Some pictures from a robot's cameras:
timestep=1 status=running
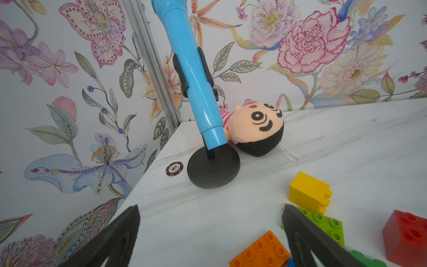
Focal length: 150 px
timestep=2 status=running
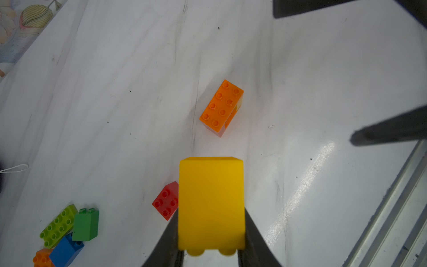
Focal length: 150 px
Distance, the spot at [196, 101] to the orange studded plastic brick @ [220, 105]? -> 3.1 in
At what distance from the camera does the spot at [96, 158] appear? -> 10.8 in
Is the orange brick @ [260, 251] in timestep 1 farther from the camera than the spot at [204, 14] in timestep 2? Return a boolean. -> False
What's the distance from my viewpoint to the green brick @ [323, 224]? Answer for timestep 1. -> 7.1 in
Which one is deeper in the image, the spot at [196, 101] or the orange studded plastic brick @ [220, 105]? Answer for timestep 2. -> The spot at [196, 101]
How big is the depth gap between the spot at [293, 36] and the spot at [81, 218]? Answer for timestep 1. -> 3.4 in
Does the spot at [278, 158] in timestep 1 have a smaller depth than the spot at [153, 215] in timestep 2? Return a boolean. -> False
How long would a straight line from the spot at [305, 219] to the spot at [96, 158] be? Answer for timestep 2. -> 14.1 in
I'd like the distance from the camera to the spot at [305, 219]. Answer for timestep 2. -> 8.6 in
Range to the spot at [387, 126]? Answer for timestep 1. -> 11.9 in
